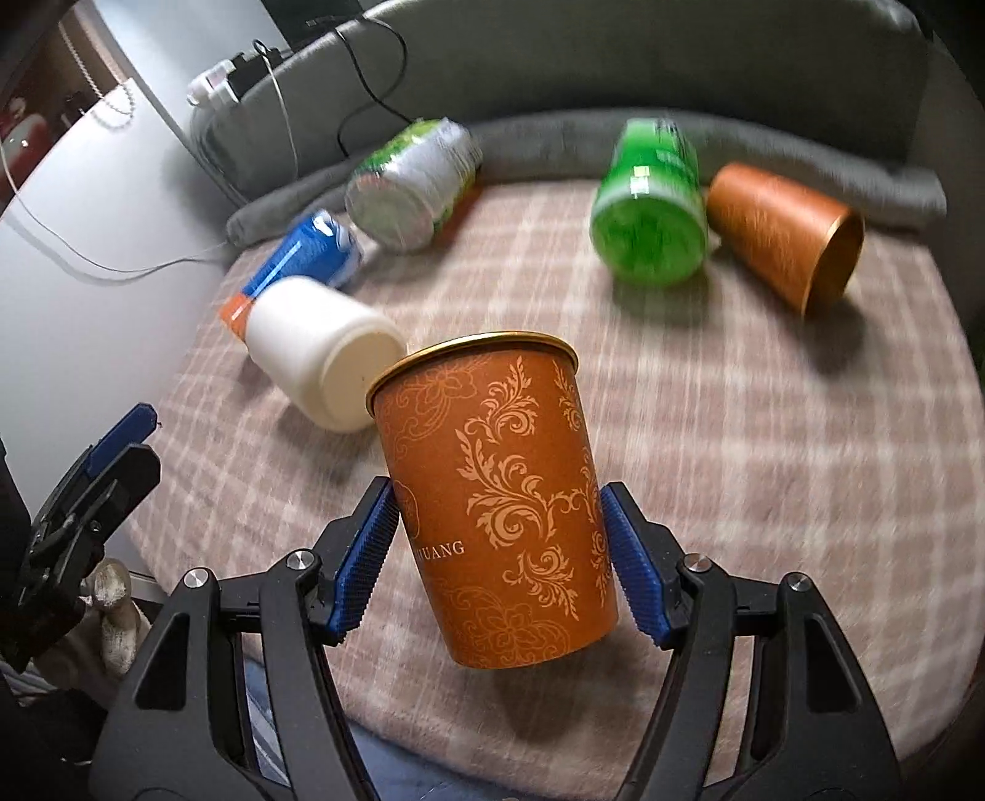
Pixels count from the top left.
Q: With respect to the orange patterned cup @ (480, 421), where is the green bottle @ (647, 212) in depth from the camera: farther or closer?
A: farther
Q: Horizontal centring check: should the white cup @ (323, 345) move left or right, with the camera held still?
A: right
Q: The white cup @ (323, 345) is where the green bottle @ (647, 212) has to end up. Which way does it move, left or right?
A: left
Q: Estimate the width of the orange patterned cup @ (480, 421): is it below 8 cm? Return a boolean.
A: true
